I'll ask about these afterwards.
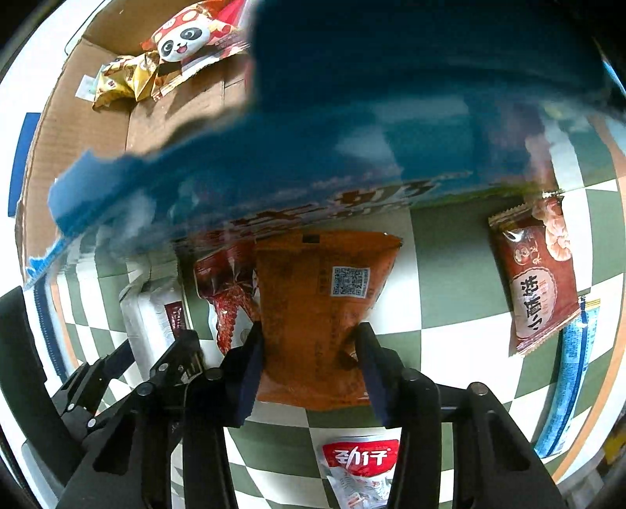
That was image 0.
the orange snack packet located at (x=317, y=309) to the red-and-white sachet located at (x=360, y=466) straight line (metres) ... 0.150
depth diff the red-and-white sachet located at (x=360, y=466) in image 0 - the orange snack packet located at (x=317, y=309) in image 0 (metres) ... 0.035
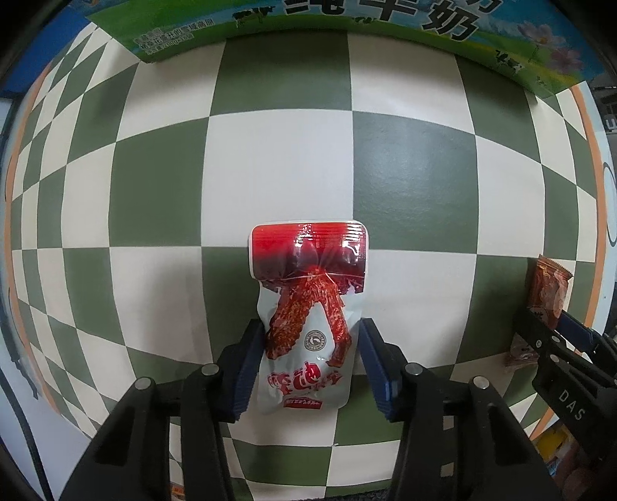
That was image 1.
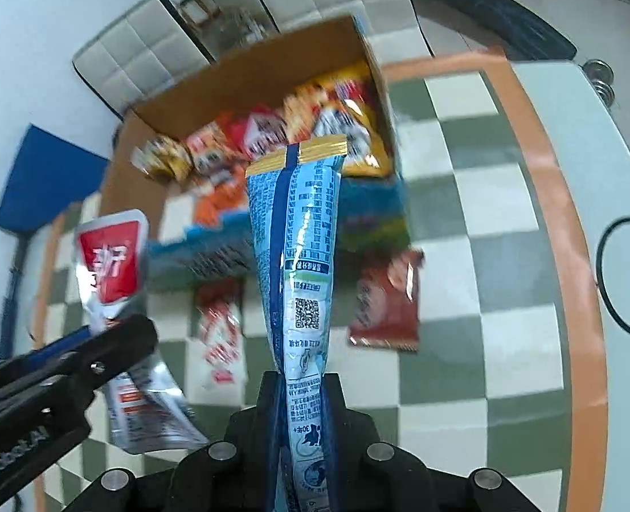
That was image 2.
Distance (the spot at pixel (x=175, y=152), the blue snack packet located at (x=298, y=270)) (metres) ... 0.416
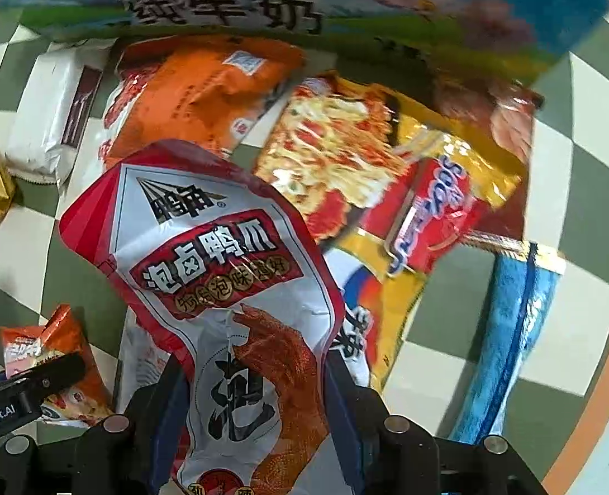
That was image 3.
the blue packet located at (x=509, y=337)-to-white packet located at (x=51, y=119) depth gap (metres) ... 0.023
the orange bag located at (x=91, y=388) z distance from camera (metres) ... 0.162
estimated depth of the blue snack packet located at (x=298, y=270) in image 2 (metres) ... 0.113
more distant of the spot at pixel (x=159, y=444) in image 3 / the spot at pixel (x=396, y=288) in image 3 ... spot at pixel (x=396, y=288) in image 3
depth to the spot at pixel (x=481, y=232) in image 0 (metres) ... 0.109
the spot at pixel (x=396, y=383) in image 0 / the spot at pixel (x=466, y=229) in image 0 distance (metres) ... 0.091
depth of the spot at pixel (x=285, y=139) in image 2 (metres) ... 0.417
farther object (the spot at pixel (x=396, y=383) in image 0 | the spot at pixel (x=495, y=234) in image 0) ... spot at pixel (x=495, y=234) in image 0
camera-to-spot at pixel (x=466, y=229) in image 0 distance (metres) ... 0.111
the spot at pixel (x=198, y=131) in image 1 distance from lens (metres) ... 0.118
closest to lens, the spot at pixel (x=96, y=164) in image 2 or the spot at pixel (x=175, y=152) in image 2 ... spot at pixel (x=175, y=152) in image 2
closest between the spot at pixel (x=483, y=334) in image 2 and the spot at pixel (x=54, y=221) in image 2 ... spot at pixel (x=483, y=334) in image 2
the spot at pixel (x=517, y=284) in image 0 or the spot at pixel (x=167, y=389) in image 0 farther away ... spot at pixel (x=517, y=284) in image 0
